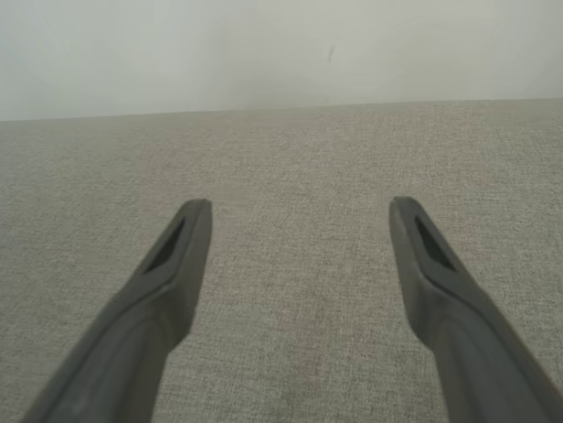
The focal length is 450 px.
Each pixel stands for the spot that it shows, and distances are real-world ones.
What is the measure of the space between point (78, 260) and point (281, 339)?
13.0 centimetres

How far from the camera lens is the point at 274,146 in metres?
0.324

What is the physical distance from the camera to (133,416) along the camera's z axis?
0.230ft

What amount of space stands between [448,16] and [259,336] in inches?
15.77

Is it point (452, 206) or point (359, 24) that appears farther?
point (359, 24)

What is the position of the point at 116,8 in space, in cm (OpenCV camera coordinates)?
(-19.9, -24.6, 54.2)

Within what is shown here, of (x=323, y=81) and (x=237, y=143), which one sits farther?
(x=323, y=81)

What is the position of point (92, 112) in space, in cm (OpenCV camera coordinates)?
(-26.6, -14.1, 64.2)

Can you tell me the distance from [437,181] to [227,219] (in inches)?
4.84

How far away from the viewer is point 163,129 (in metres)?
0.393

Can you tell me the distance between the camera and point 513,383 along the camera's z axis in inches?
2.52

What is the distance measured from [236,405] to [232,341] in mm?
28

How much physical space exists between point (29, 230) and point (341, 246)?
0.194 meters

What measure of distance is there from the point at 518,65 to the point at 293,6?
0.822 feet

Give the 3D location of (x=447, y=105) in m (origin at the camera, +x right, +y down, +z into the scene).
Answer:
(0.134, -0.086, 0.348)

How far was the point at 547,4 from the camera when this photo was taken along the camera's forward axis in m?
0.407

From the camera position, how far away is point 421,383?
16.2cm

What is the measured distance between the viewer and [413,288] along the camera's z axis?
88 millimetres

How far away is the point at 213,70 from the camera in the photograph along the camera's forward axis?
55.3 centimetres

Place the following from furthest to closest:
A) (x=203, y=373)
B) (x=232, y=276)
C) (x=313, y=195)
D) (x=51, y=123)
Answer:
1. (x=51, y=123)
2. (x=313, y=195)
3. (x=232, y=276)
4. (x=203, y=373)

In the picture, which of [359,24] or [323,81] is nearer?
[359,24]

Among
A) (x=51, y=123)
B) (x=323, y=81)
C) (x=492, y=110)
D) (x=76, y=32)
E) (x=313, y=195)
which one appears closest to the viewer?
(x=313, y=195)

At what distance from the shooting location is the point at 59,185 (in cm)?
32.4
